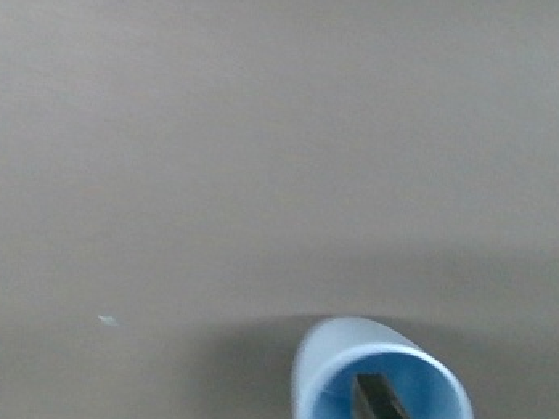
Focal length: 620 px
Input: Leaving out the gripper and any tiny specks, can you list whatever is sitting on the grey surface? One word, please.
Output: Cup
Input: What depth does the camera see the surface at (50, 211) at in centimeters? Leave out the unit.
Output: 37.0
Input: How far does the cup at (333, 398) lie from the point of view of this shot in centimeters? Leave out the unit.
Output: 38.8
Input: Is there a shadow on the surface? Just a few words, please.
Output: Yes, there is.
Input: Estimate the distance from the camera to the surface at (389, 42). Use centimeters. Leave out the unit.
Output: 36.9
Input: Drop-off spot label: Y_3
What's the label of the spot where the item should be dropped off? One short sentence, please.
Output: The drop-off spot is labelled Y_3.
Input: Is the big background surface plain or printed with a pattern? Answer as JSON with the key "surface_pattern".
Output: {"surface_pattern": "plain"}
Input: Under 20 cm from the camera, the surface at (392, 304)? Return a boolean.
Output: False
